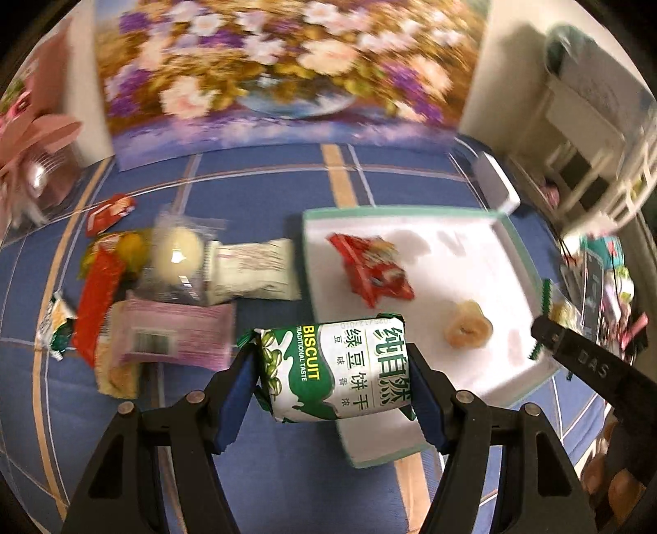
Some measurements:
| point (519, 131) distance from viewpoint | 40.9 centimeters |
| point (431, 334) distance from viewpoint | 22.9 centimeters |
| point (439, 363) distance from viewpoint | 21.7 centimeters |
